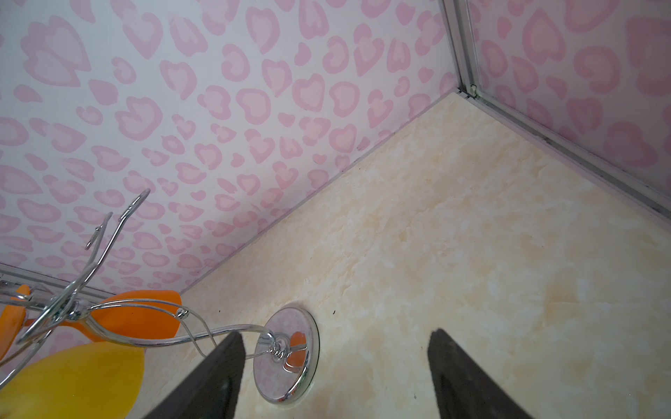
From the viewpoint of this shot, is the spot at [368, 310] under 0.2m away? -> No.
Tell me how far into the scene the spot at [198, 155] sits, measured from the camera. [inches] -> 21.4in.
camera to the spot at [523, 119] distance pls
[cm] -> 45.1cm.
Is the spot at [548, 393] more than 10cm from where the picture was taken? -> Yes.
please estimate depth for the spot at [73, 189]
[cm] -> 54.0cm.
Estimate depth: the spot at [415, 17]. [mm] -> 451mm.
